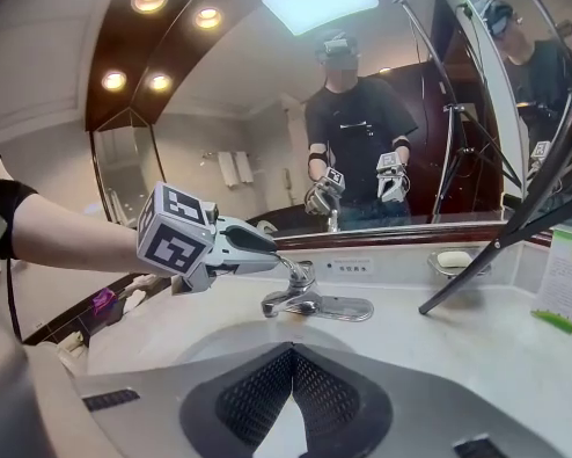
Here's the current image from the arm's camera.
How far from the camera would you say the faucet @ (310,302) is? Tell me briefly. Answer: 32.9 cm.
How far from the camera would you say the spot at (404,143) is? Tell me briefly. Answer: 68.7 cm.
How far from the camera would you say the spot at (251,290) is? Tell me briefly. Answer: 50.7 cm.
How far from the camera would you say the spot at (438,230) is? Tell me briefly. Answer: 26.0 cm.
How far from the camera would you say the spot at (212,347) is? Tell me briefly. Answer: 30.6 cm.
